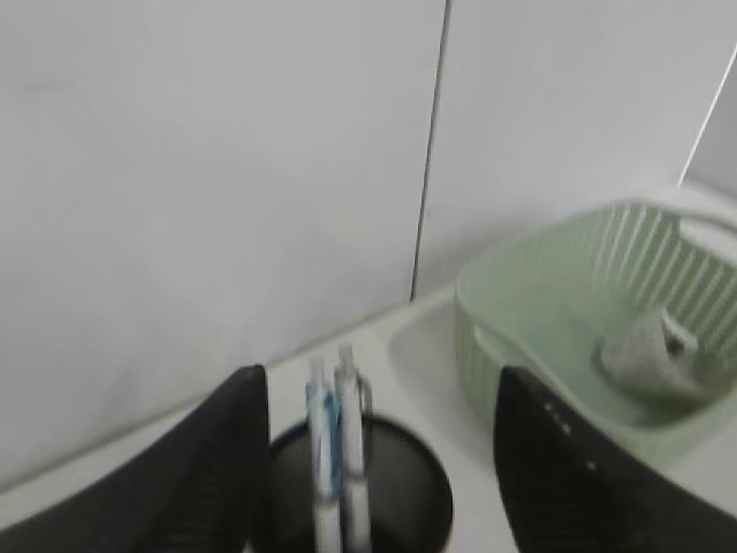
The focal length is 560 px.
Looking down the gripper's axis, the fingertips are behind the sage-green basket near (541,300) by 29.1 cm.
Compared with the fingertips, the sage-green basket sits off to the side by 12.8 cm to the right.
